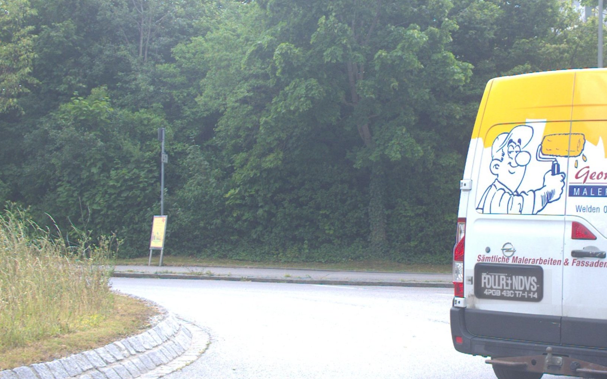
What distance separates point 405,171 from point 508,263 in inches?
892

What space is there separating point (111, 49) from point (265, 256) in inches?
306

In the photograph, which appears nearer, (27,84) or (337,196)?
(337,196)

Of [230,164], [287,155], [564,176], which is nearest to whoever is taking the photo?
[564,176]

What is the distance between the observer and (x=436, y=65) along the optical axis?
3304 cm

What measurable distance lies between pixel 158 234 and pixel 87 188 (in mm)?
2338

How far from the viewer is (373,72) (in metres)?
31.1

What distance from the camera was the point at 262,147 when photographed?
3400 centimetres

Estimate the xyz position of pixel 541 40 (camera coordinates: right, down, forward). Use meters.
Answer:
(6.22, -3.88, 33.42)

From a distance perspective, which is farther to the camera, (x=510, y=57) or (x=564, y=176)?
(x=510, y=57)

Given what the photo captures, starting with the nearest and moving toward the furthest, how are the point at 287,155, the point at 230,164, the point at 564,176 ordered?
the point at 564,176 → the point at 287,155 → the point at 230,164

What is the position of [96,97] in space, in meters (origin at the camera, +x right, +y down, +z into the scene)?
(-5.86, -2.58, 36.29)

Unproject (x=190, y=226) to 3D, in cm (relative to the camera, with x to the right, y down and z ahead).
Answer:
(-291, 95, 3289)

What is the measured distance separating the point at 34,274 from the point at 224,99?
63.4 feet

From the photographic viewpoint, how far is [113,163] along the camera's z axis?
3352 centimetres

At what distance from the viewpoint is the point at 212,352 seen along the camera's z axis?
1202cm

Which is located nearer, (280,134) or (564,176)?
(564,176)

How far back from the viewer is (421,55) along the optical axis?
2862 cm

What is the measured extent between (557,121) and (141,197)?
2494 centimetres

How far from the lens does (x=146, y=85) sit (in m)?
34.7

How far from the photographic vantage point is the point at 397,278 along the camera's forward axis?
27400 mm

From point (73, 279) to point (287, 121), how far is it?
17.1 metres

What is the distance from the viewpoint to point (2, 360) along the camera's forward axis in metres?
9.10
